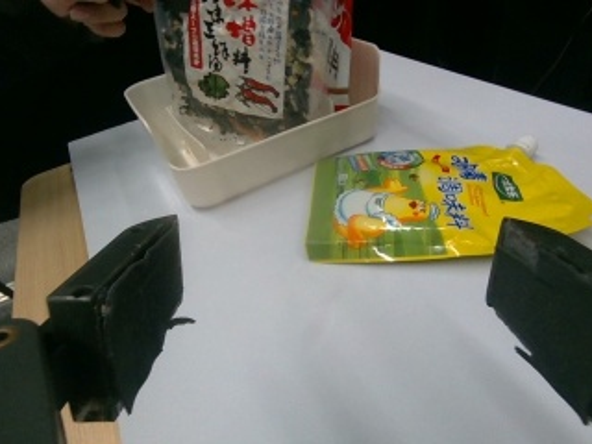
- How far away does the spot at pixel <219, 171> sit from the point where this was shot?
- Its depth is about 13.8 inches.
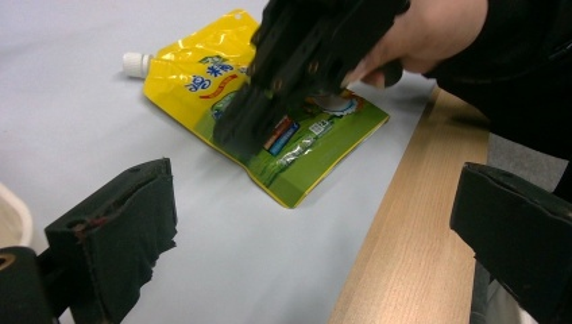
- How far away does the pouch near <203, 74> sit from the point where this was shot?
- Its depth is about 9.6 inches.
